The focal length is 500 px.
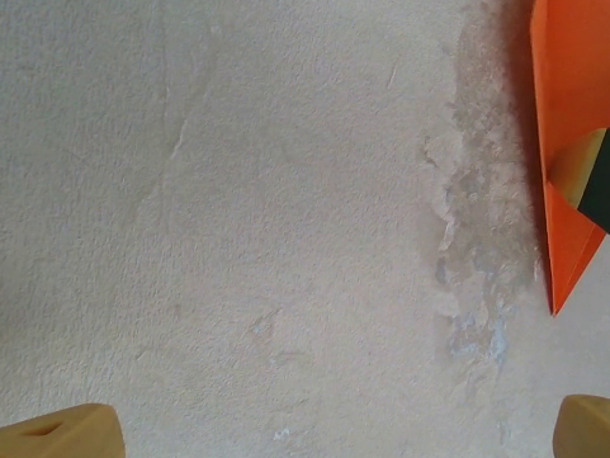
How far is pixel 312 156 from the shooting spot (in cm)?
16.2

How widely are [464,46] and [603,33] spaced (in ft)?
0.283

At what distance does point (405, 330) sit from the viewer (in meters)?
0.187

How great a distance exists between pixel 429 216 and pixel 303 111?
0.068m

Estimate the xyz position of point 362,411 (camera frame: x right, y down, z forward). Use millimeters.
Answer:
(21, 65, 175)

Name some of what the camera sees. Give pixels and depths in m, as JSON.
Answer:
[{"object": "plane", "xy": [601, 53], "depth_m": 0.235}]

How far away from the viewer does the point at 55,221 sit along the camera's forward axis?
4.71 inches

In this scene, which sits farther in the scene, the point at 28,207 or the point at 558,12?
the point at 558,12

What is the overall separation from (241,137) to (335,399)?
0.092 m

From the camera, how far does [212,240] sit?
142 millimetres

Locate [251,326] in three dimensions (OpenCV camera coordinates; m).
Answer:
(-0.016, 0.029, 0.150)

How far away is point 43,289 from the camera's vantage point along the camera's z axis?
0.388ft

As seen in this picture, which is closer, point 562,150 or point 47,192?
point 47,192

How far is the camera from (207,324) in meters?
0.142

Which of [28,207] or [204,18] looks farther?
[204,18]

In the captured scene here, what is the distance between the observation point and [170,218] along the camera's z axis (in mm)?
135

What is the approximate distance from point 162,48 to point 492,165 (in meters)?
0.149

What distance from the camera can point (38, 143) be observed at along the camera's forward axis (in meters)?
0.118
